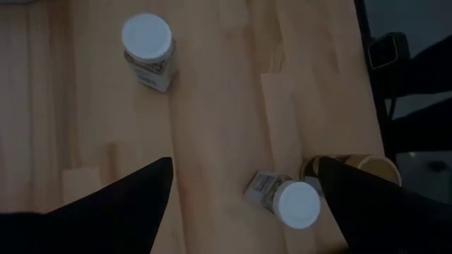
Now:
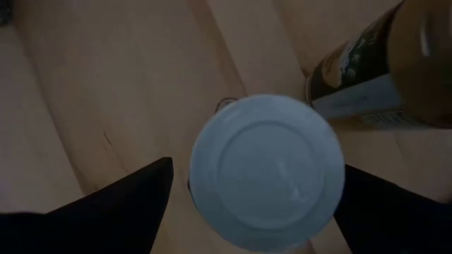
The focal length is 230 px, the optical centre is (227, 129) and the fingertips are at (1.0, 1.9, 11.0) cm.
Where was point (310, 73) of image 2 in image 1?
[306, 161]
